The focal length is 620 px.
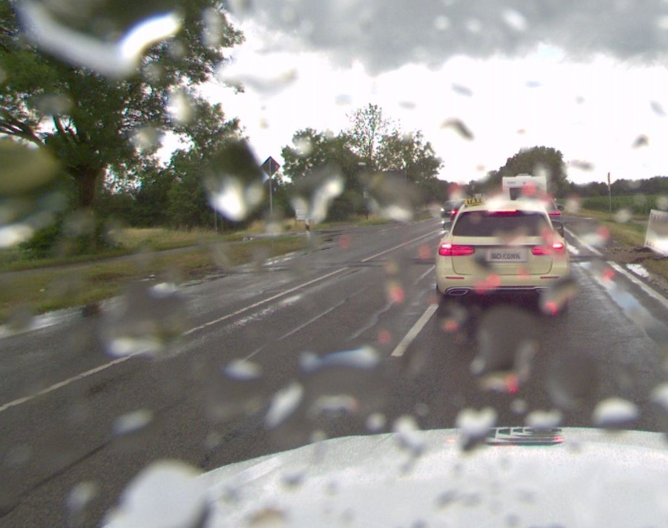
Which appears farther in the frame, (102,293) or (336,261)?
(336,261)

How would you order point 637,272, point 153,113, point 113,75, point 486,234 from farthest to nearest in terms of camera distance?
point 153,113 → point 113,75 → point 637,272 → point 486,234

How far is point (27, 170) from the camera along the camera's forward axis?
7538 cm

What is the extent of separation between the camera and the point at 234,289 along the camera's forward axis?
12210 mm

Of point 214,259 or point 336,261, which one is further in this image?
point 214,259

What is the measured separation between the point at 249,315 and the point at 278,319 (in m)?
0.75

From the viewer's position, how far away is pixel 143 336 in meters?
8.38

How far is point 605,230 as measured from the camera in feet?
85.9

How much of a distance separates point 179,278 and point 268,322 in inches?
293

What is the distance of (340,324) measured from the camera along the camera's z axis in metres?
7.93

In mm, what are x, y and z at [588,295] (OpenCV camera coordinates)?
(3831, 519, 8796)

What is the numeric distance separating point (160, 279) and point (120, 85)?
1307cm

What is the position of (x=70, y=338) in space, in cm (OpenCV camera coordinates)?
(-303, 84, 891)

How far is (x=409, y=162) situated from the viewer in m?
78.2

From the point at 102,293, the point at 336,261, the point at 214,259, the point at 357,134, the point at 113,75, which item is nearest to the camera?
the point at 102,293

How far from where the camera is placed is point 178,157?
76931 millimetres

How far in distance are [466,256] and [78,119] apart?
19282 millimetres

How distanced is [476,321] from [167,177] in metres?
72.7

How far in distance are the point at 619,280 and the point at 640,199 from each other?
46551 mm

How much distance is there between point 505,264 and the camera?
746cm

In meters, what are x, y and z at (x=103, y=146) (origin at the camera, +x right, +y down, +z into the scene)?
(-8.06, -4.41, 25.82)

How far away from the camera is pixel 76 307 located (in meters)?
12.5

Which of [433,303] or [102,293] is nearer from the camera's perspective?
[433,303]
